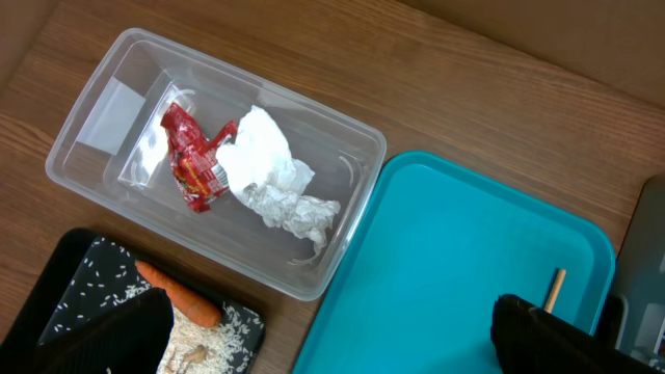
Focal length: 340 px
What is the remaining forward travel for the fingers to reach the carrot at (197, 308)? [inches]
8.8 in
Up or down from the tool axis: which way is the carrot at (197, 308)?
down
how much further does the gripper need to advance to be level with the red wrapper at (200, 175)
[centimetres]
30.3 cm
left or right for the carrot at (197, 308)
left
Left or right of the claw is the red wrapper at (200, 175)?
left
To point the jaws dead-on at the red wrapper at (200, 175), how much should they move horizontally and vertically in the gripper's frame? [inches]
left by 6.4 in; down by 3.7 in
